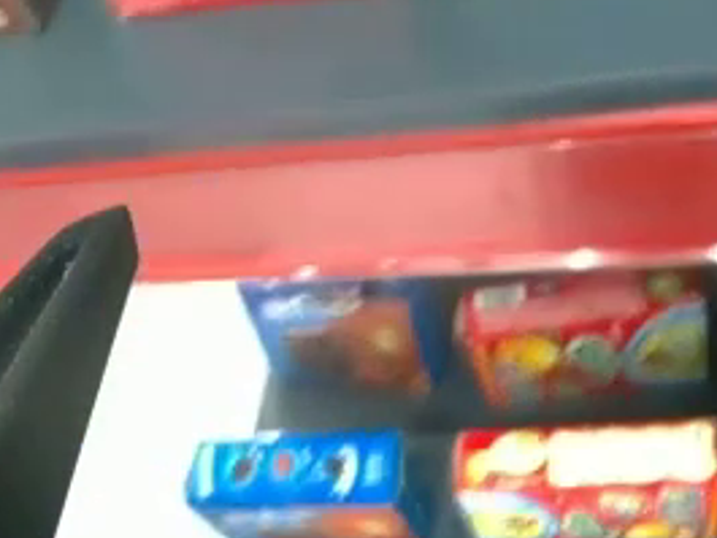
[request] how far away is the surface at (25, 25) from the camera in this shot
In inches, please. Answer in JSON.
[reply] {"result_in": 11.7}
[request] how far away is the surface at (266, 109) from the camera in this shot
In inches, please. Answer in JSON.
[reply] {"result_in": 9.4}
[request] how far away is the surface at (326, 477) from the camera in this shot
In inches, please. Answer in JSON.
[reply] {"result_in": 20.7}
[request] how far away is the surface at (420, 112) from the camera in this shot
In inches, please. Answer in JSON.
[reply] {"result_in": 8.8}
[request] how far away is the surface at (285, 193) from the camera in this shot
In inches, please. Answer in JSON.
[reply] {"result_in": 9.5}
[request] how far away is the surface at (196, 95) from the camera in this shot
In inches, please. Answer in JSON.
[reply] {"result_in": 9.9}
[request] What's the distance to the surface at (182, 58) from the camera position? In inches, please. Answer in JSON.
[reply] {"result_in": 10.4}
